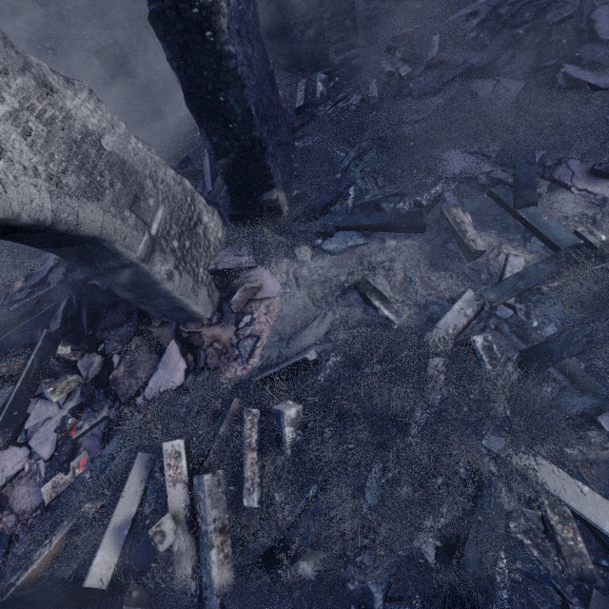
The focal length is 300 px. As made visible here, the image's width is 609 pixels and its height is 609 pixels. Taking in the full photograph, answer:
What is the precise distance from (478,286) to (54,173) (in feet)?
14.1

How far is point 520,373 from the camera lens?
2.75m

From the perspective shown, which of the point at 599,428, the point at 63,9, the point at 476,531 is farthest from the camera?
the point at 63,9

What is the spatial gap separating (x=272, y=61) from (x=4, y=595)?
9.57 meters

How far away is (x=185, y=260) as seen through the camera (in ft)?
12.7

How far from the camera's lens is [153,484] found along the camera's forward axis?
10.5ft

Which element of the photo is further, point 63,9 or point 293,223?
point 63,9

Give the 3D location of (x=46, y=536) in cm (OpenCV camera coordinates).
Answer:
(-284, 255, 335)

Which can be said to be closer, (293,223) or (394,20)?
(293,223)

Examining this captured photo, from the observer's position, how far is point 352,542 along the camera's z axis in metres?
2.59

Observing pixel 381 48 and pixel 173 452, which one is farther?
pixel 381 48

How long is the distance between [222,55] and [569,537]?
5440mm

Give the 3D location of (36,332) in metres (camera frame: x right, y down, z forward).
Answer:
(-4.25, 0.45, 4.84)

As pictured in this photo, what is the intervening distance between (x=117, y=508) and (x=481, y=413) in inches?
144

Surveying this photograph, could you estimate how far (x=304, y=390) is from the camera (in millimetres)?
3359

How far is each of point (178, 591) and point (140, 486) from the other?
1017mm

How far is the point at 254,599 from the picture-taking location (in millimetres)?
2518

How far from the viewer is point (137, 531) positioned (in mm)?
3080

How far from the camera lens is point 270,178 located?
14.1ft

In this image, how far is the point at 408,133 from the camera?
4781mm

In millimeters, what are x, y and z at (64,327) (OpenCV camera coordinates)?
(-3708, 360, 4699)

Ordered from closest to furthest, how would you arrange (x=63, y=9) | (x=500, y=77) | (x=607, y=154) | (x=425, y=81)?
(x=607, y=154) < (x=500, y=77) < (x=425, y=81) < (x=63, y=9)

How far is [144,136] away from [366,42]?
583 centimetres
